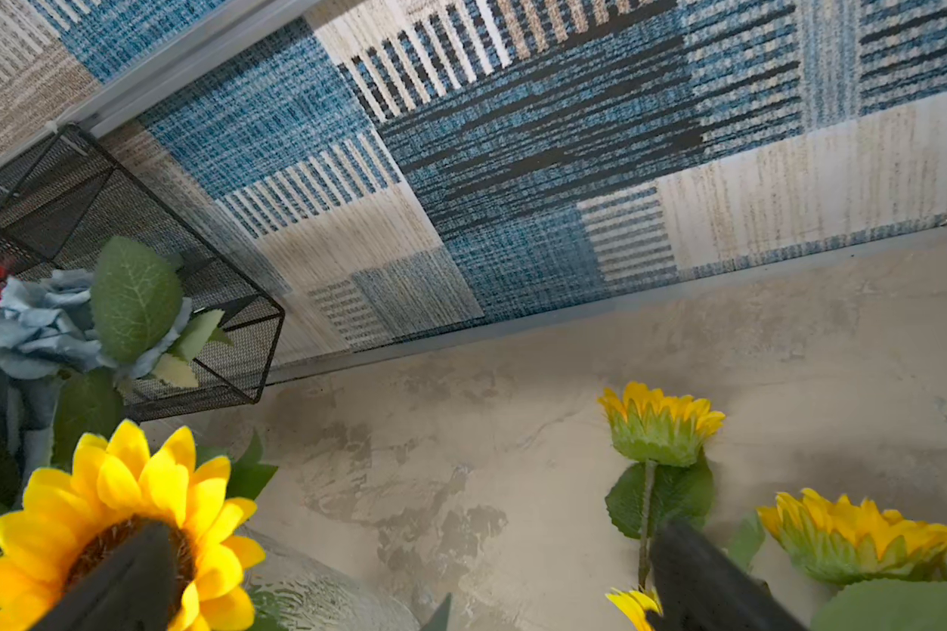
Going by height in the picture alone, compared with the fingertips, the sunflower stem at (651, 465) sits higher.
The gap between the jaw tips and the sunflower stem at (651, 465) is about 13.7 inches.
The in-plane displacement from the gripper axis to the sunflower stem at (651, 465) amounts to 6.9 inches to the right and 8.1 inches down.
